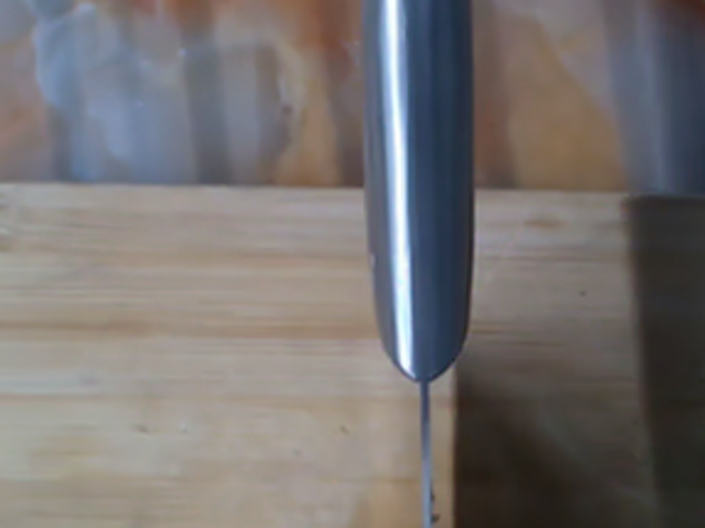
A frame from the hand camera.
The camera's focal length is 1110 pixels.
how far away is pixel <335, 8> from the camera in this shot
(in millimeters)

Close to 318 mm.

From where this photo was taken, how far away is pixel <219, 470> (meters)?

Its depth is about 0.292 m.

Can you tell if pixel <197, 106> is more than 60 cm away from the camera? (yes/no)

no

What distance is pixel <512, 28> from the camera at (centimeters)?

Somewhere near 31.2 cm.

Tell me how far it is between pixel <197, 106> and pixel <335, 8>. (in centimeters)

It comes to 4.8 cm.

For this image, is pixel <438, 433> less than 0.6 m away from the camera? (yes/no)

yes

